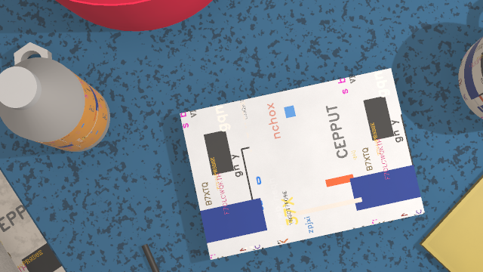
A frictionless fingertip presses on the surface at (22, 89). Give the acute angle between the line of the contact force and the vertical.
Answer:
0°
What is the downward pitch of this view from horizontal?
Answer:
85°
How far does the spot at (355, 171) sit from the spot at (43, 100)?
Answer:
301 millimeters
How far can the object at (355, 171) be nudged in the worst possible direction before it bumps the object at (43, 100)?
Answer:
69 millimeters
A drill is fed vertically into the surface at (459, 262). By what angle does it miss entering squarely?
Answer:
0°
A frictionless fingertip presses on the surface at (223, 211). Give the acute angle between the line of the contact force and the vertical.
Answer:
0°
